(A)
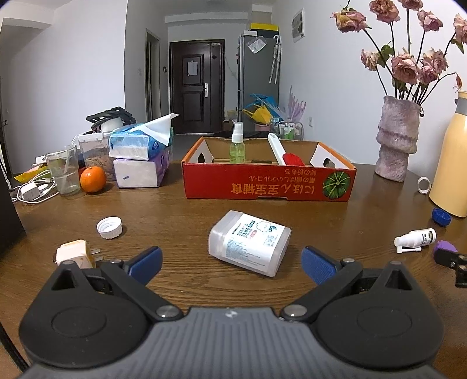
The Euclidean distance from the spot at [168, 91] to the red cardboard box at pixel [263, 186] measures 458.2 cm.
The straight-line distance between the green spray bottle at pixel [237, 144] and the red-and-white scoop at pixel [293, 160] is 13.1 cm.
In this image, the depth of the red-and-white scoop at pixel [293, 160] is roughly 46.6 cm.
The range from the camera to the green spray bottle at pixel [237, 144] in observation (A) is 43.3 cm.
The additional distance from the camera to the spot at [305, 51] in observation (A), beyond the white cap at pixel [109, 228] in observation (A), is 142.3 cm.
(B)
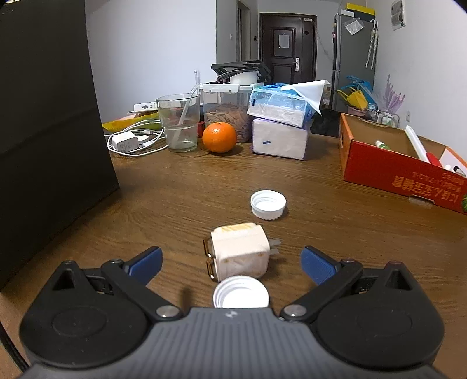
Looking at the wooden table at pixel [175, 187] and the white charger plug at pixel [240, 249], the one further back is the wooden table.
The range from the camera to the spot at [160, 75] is 249.2 cm.
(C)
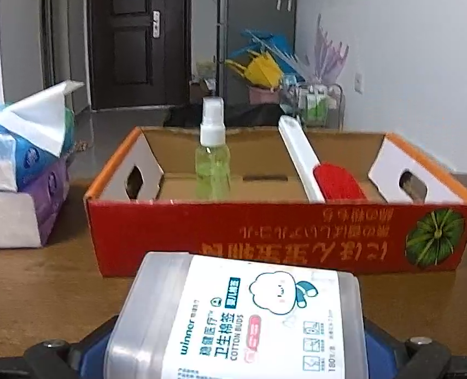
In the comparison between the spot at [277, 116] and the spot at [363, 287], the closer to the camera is the spot at [363, 287].
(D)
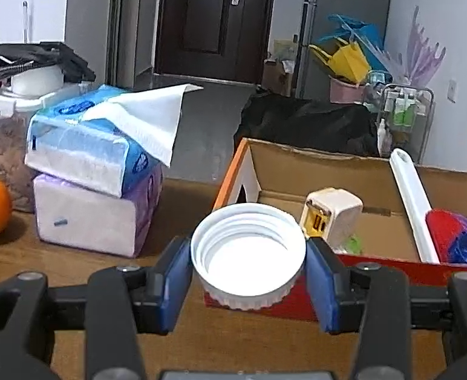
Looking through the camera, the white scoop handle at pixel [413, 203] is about 43.8 cm away.
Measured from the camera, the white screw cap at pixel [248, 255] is 14.9 cm away.
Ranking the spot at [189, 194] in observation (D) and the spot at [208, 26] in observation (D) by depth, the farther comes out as the spot at [208, 26] in observation (D).
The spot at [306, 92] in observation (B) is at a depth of 37.3 cm.
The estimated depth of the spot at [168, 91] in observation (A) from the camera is 415.1 cm.
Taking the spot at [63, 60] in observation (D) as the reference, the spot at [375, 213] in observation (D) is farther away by 11.9 cm.
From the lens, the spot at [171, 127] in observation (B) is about 38.2 cm away.
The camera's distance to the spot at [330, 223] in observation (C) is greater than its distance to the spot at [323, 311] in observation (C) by 18.7 cm.
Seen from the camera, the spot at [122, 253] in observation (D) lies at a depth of 40.5 cm.
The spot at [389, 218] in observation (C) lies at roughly 31.1 cm from the camera.
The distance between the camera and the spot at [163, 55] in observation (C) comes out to 442.7 cm.
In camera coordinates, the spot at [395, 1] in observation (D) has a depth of 257.5 cm.
